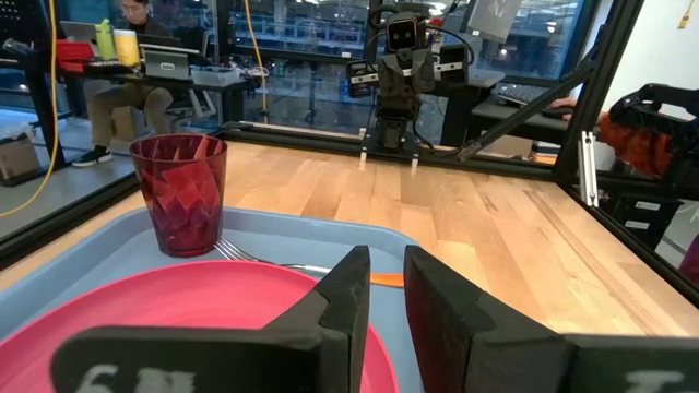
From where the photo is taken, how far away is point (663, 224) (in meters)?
0.711

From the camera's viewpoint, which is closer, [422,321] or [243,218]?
[422,321]

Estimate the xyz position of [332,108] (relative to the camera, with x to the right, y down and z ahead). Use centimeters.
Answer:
(-20.1, -91.8, 354.8)

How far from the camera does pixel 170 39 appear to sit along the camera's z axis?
182.8cm

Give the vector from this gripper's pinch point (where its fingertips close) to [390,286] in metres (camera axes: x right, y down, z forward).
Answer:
(0.028, 0.068, 0.248)

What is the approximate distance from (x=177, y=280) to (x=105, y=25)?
2.553m

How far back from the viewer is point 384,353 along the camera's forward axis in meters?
0.231

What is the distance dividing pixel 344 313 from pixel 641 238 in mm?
897

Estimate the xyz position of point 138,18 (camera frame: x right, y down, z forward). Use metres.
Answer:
(-1.443, -1.226, 2.353)

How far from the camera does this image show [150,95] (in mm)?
2680

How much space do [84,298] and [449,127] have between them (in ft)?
3.429

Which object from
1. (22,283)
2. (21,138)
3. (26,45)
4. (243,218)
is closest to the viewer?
(22,283)

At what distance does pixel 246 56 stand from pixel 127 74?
1.629 m

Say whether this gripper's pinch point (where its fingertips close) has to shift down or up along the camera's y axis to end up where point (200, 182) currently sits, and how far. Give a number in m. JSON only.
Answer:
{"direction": "up", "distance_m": 0.036}

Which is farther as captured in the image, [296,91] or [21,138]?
[296,91]

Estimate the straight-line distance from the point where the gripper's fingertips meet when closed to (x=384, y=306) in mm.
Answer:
237

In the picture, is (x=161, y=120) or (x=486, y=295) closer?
(x=486, y=295)

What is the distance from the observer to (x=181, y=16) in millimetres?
2984

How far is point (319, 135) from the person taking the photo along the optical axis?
31.47 inches

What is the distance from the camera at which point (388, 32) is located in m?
0.545

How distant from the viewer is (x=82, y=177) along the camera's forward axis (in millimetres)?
2397

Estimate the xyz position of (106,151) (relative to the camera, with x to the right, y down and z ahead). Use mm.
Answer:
(-2009, -400, 2859)

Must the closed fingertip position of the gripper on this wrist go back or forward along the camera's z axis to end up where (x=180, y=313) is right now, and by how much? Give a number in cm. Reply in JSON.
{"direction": "forward", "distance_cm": 16.7}

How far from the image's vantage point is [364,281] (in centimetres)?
8.1

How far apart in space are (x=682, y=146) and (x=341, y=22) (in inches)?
119.90

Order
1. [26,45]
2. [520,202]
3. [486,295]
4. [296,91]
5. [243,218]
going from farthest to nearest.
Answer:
1. [296,91]
2. [26,45]
3. [520,202]
4. [243,218]
5. [486,295]

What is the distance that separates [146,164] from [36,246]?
0.166 metres
